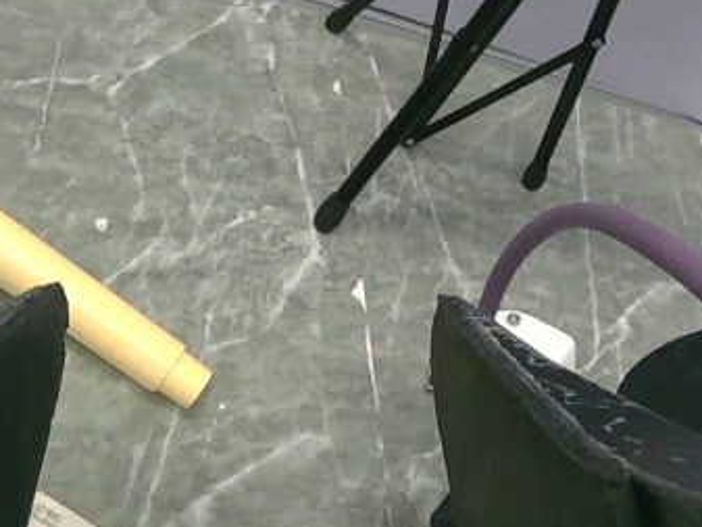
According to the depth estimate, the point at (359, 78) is 26.9 inches from the camera.
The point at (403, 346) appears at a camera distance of 21.6 inches.
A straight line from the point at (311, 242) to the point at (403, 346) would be 3.7 inches long.
